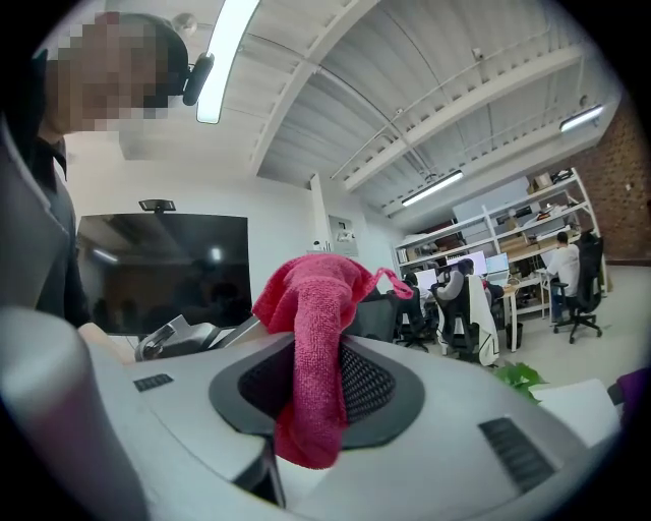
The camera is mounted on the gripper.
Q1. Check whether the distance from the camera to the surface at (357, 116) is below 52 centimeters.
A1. no

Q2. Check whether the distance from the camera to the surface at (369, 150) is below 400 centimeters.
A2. yes

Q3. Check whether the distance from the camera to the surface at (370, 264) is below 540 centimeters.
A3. yes

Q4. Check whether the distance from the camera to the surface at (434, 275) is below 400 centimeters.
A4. yes

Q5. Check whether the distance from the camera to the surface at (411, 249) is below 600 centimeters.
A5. yes

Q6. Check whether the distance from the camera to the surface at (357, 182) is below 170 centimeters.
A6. no

